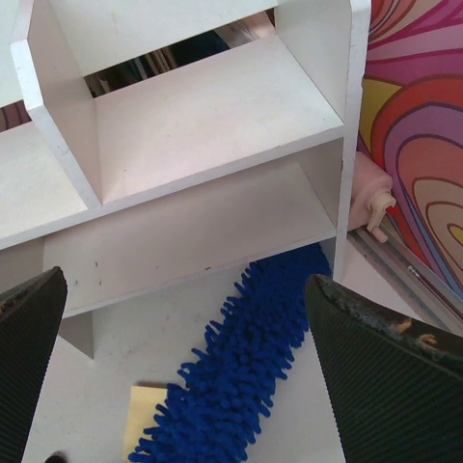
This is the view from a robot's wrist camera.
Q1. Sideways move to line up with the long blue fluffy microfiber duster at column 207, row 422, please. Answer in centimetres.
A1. 1.9 centimetres right.

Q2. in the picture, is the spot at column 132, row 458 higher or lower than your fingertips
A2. Lower.

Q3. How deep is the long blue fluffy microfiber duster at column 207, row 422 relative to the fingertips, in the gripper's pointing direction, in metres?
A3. 0.010 metres.

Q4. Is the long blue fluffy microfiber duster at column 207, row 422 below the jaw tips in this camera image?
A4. Yes.

